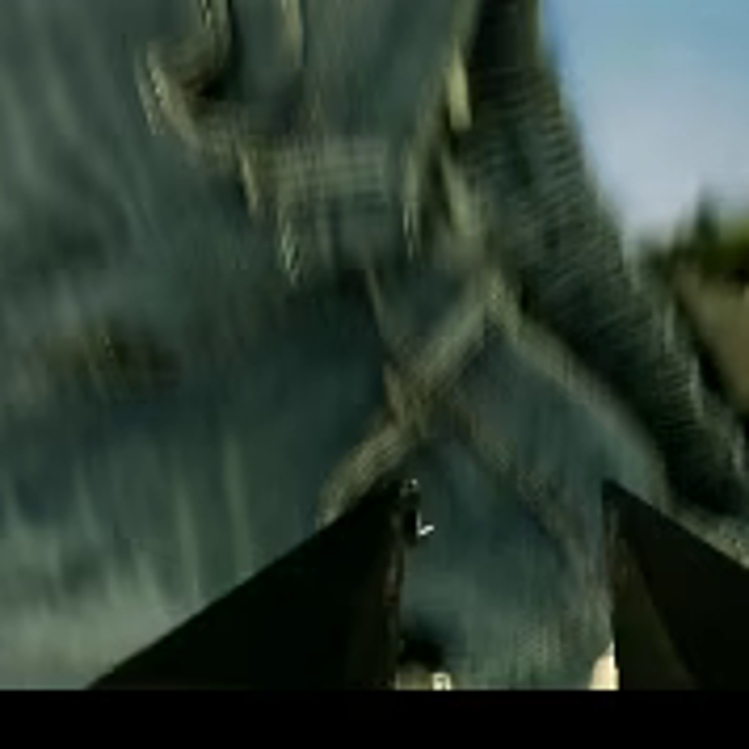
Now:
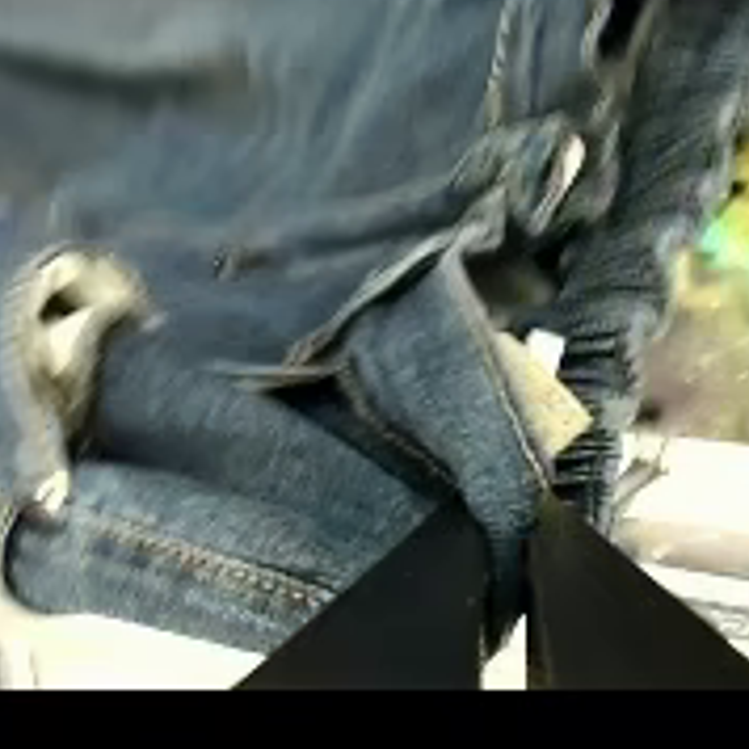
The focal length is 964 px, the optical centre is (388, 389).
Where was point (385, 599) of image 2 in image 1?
on the gripper
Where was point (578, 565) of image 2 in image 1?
on the gripper
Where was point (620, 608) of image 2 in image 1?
on the gripper
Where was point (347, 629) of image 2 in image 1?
on the gripper
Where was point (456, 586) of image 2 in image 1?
on the gripper
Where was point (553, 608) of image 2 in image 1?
on the gripper
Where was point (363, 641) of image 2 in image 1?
on the gripper
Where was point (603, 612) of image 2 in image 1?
on the gripper
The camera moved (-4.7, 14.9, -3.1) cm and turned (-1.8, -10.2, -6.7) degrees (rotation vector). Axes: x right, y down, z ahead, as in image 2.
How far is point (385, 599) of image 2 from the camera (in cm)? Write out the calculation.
In image 1: it moves with the camera, so can't triangulate
Estimated depth ~ 11.8 cm
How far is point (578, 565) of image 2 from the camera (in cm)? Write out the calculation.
In image 1: it moves with the camera, so can't triangulate
Estimated depth ~ 12.7 cm
